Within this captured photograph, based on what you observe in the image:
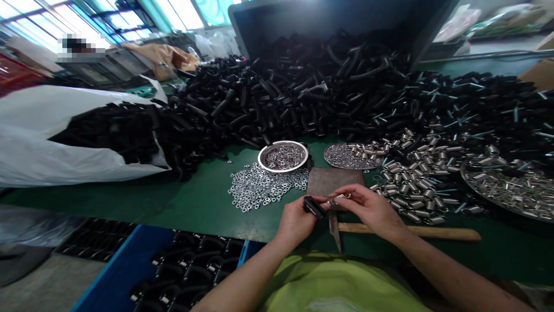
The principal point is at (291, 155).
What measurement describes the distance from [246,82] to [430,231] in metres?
0.746

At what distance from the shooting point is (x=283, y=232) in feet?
0.758

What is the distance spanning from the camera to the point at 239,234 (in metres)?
0.336

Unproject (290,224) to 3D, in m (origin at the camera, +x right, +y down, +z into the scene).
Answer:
(-0.001, 0.159, 0.234)

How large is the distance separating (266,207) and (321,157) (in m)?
0.263

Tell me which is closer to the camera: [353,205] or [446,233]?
[353,205]

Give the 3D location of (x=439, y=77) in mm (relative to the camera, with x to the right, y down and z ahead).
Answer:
(388, -271, 354)

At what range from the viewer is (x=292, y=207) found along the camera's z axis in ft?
0.836

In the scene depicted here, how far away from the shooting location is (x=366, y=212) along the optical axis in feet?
0.702

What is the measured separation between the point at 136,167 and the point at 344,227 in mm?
585

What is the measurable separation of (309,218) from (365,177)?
9.61 inches

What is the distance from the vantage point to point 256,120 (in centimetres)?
47.4

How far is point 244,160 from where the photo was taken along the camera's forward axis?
1.676 feet

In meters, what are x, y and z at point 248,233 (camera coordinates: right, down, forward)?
(-0.105, 0.257, 0.334)

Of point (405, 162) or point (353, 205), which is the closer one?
point (353, 205)

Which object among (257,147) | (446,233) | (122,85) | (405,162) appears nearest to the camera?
(446,233)

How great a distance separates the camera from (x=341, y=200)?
24.3 cm

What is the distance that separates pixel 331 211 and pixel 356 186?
12.4 centimetres

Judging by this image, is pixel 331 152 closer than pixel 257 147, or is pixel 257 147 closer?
pixel 331 152

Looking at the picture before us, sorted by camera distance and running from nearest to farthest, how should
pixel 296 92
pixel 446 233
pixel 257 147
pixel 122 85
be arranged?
pixel 446 233 → pixel 296 92 → pixel 257 147 → pixel 122 85

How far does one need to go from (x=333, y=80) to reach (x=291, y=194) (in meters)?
0.508

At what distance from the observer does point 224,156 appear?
1.699 ft

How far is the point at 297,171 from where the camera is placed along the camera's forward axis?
43.0cm
